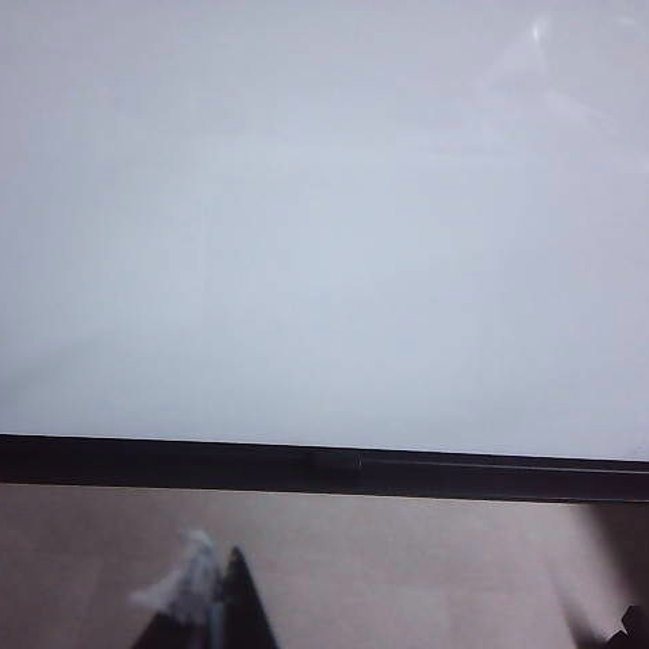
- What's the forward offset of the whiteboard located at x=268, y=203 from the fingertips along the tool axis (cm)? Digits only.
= 25.7
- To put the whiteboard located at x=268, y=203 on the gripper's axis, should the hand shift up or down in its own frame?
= down
